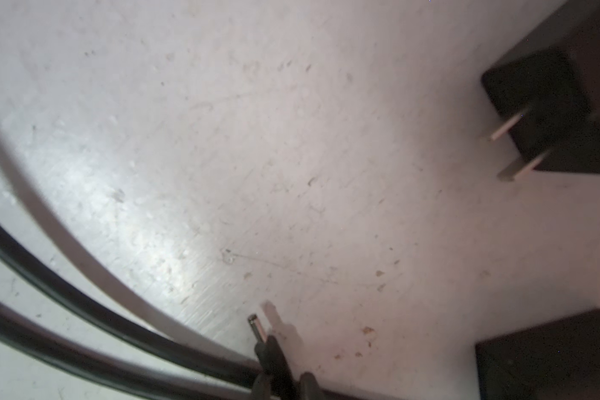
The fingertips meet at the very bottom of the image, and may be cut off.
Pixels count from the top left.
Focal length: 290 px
In which lateral direction, left or right, does the black box at (591,382) sit relative to the gripper? Answer: I'm going with right.
I'd like to know the vertical offset, gripper frame, from my fingers' line to the black box at (591,382). (in centimetres) Answer: Nudge it 1.3 cm up.
From the tips of the fingers, how far forward along the approach axis is the black power adapter at (599,82) (centimetres)? Answer: Estimated 0.8 cm.
What's the distance to the black box at (591,382) from the camera position (centimetres)? Answer: Roughly 8.2 cm from the viewpoint.
How far to the left or right of where the gripper is pointing is the black power adapter at (599,82) (centimetres)? Answer: 7.2 cm right or so.
